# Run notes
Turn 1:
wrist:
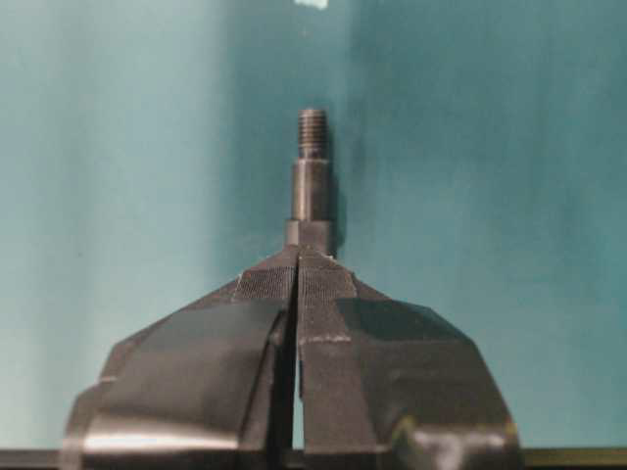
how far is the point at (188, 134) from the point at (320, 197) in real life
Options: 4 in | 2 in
2 in
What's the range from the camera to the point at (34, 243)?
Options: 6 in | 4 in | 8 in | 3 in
8 in
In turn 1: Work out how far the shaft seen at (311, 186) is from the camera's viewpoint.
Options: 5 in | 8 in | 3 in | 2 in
8 in
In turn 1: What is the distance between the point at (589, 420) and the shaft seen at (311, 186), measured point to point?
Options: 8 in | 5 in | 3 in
5 in
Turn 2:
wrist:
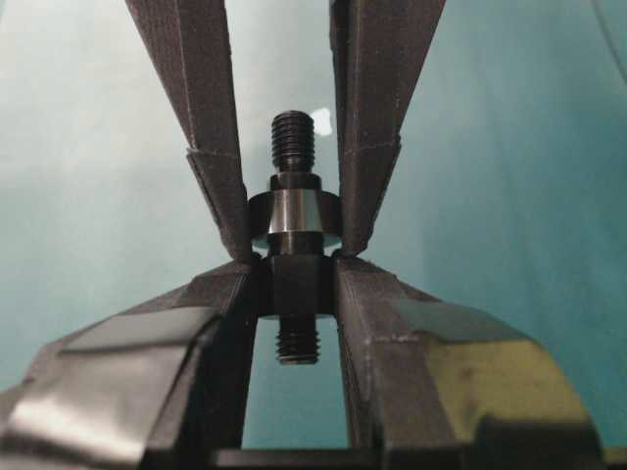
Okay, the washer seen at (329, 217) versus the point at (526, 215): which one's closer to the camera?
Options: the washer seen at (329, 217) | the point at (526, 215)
the washer seen at (329, 217)
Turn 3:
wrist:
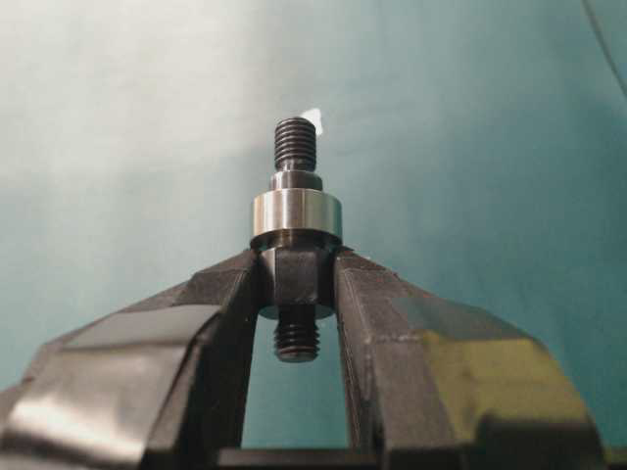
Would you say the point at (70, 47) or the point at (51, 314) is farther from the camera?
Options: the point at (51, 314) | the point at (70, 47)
the point at (70, 47)
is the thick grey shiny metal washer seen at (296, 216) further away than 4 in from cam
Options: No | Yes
Yes
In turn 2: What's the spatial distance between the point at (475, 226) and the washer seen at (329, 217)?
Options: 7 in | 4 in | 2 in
4 in
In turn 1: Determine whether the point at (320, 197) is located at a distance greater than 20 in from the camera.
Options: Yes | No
No
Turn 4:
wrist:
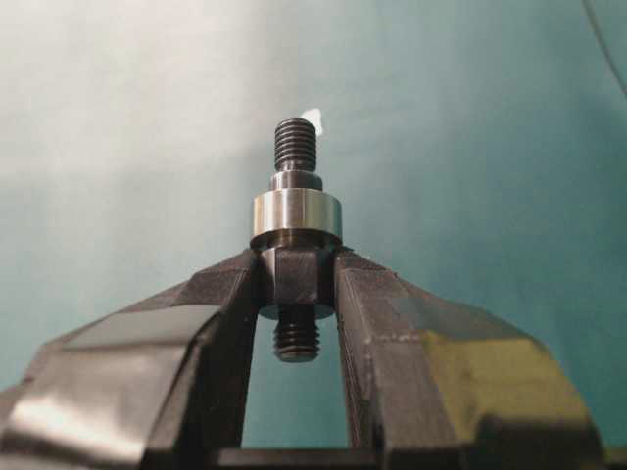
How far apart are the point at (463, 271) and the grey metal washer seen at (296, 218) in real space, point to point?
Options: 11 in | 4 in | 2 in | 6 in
4 in
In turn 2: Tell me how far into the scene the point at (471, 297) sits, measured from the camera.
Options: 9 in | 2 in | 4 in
9 in
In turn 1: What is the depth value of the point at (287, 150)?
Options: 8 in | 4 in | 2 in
8 in
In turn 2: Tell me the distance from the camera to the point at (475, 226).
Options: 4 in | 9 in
9 in
